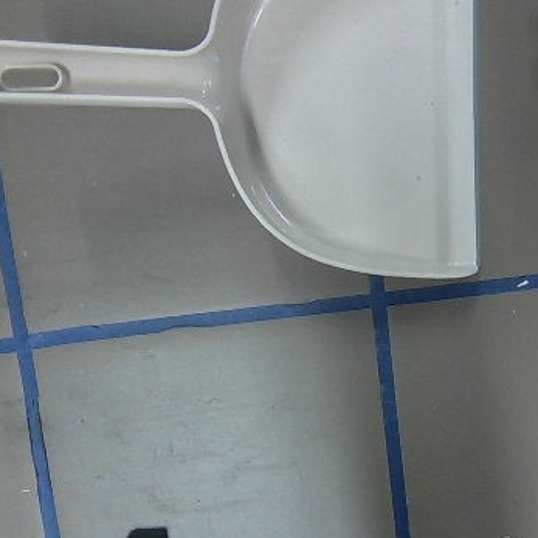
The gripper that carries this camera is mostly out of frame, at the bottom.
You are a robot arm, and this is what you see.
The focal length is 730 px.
To face the dustpan handle seen at <5, 72> head-on, the hand should translate 19.1 cm left and 14.0 cm up.
For the fingertips to be even with the dustpan handle seen at <5, 72>, the arm must advance 25.1 cm.
